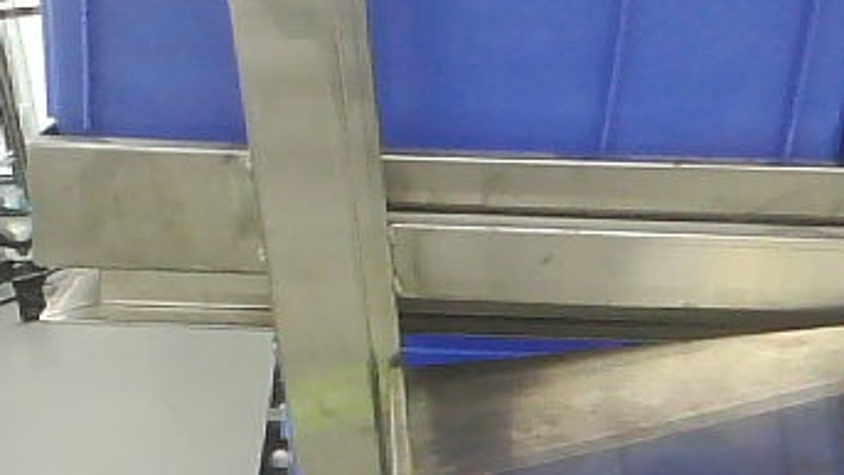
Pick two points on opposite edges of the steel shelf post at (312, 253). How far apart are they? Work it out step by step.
True size ≈ 6.2 cm
Edge pixels: (266, 260), (387, 244)
Size in pixels = sqrt((387 - 266)^2 + (260 - 244)^2) = 122 px
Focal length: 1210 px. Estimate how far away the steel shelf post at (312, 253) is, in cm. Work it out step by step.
Depth = focal length * true size / size in pixels = 1210 * 6.2 / 122 = 61.5 cm
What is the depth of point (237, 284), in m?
0.652
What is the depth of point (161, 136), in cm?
67.8
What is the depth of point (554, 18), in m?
0.643
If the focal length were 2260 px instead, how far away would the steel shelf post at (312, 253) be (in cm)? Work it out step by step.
Depth = focal length * true size / size in pixels = 2260 * 6.2 / 122 = 114.9 cm
